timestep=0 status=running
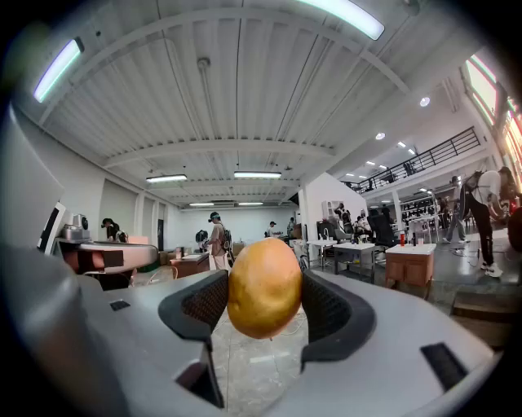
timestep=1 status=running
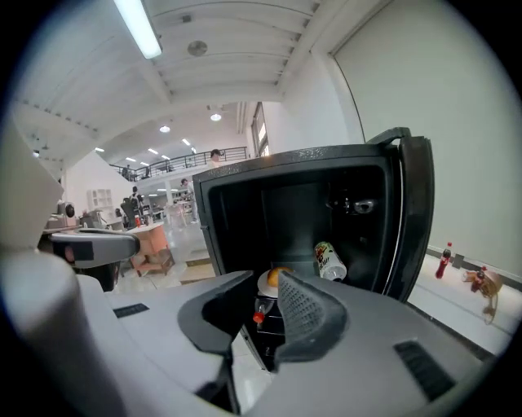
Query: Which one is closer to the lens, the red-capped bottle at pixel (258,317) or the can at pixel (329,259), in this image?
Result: The red-capped bottle.
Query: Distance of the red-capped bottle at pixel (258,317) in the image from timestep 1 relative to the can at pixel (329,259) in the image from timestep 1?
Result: 0.30 metres.
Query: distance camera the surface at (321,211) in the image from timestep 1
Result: 0.48 metres.
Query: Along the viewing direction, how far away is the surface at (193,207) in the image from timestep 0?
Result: 4.54 metres.
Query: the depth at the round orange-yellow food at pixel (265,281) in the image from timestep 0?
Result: 0.08 metres.
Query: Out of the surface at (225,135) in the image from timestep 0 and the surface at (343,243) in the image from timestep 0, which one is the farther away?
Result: The surface at (343,243) in the image from timestep 0.
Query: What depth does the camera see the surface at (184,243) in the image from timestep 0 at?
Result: 4.29 metres.
